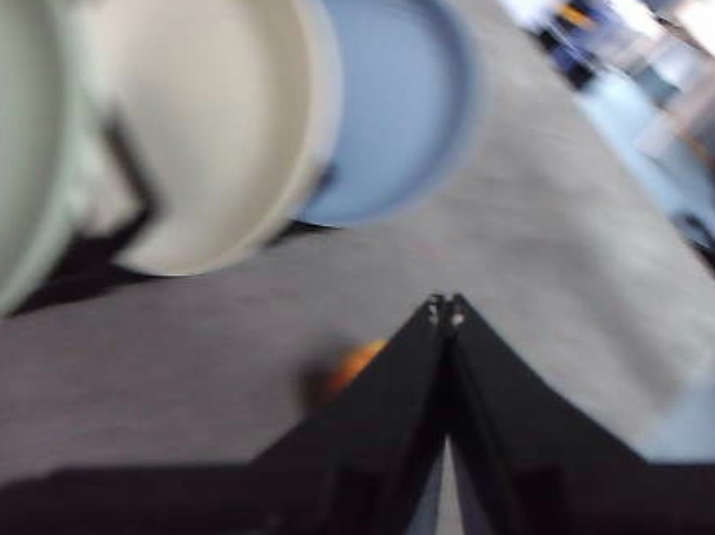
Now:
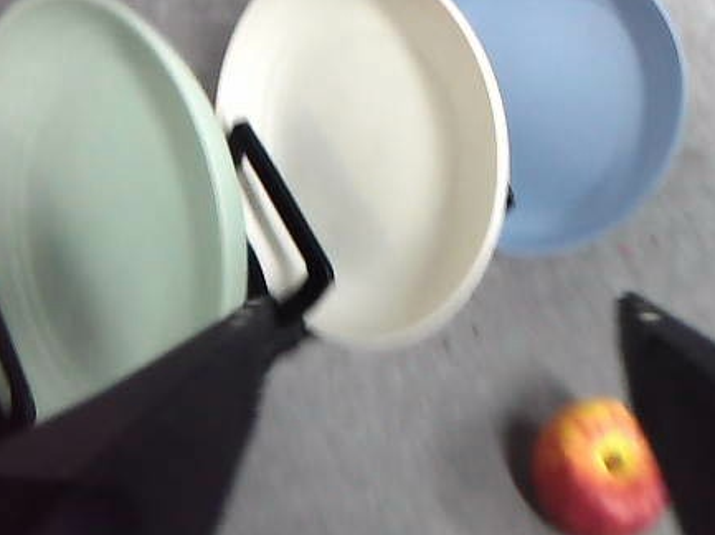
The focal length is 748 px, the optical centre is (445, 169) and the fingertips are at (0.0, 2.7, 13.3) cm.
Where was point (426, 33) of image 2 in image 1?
[273, 13]
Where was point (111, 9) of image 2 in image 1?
out of view
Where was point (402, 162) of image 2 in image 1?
[238, 121]
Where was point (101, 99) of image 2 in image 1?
out of view
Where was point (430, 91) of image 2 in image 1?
[267, 67]
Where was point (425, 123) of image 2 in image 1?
[262, 89]
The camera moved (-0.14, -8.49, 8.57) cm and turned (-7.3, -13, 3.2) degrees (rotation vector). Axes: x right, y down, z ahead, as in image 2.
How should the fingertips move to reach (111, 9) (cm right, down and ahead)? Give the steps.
Match in image 1: out of view, so can't triangulate
Depth by eye ~ 30.4 cm
Right of the camera = (x - centre x) * depth / focal length = (111 - 445) * 30.4 / 748 = -13.6 cm
Down from the camera = (y - centre y) * depth / focal length = (9 - 169) * 30.4 / 748 = -6.5 cm
From the fingertips = (right, down, depth) - fingertips = (-13.6, -6.5, 30.4) - (0.0, 2.7, 13.3) = (-13.6, -9.2, 17.1) cm
Between the fingers? no
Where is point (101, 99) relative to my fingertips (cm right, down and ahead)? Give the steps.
Match in image 1: out of view, so can't triangulate
Depth by eye ~ 33.2 cm
Right of the camera ~ -15.1 cm
Down from the camera ~ -3.1 cm
From the fingertips = (right, down, depth) - fingertips = (-15.1, -3.1, 33.2) - (0.0, 2.7, 13.3) = (-15.1, -5.8, 19.9) cm
Between the fingers? no
